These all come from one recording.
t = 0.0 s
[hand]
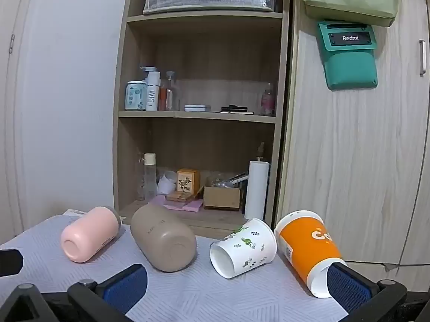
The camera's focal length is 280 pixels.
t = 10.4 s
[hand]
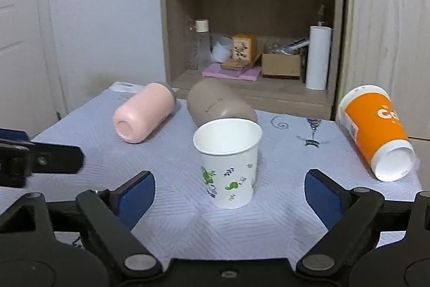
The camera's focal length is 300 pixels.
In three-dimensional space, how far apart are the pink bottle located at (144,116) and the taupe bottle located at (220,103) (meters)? Taking depth into account, the pink bottle located at (144,116) and the taupe bottle located at (220,103) are 0.115 meters apart.
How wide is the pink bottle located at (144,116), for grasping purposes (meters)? The pink bottle located at (144,116) is roughly 0.062 meters across.
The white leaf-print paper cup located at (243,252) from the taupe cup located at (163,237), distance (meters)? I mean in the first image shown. A string stretched from the white leaf-print paper cup located at (243,252) to the taupe cup located at (163,237) would measure 0.109 meters.
